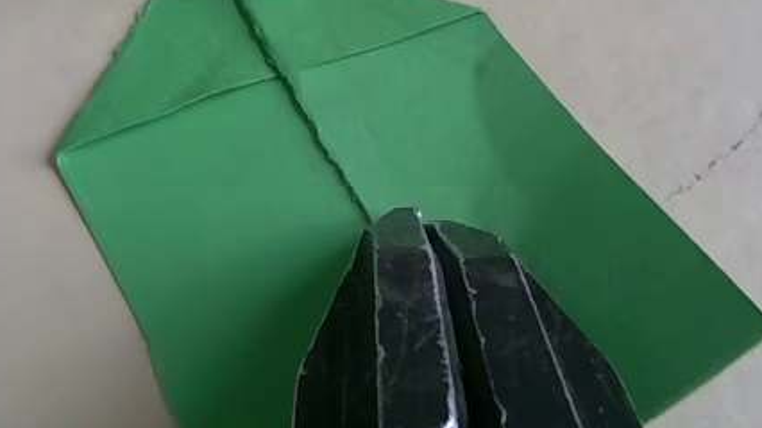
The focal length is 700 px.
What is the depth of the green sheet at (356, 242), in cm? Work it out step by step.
Real span ≈ 7.7 cm
Endpoints: (173, 412), (535, 77)
Apparent span = √((535 − 173)² + (412 − 77)²) = 493 px
Depth = focal length × real span ÷ apparent span = 700 × 7.7 ÷ 493 = 10.9 cm
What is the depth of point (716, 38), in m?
0.125
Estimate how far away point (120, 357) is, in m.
0.091
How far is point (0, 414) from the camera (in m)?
0.086
